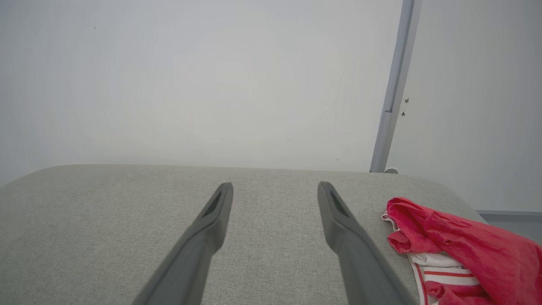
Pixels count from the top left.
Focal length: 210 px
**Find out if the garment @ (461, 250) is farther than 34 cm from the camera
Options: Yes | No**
No

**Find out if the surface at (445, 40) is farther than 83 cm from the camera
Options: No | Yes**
No

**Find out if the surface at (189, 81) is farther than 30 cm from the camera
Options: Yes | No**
Yes

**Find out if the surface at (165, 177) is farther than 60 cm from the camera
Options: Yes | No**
No

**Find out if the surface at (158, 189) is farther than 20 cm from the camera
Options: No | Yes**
Yes

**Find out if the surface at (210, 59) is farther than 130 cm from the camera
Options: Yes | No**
No

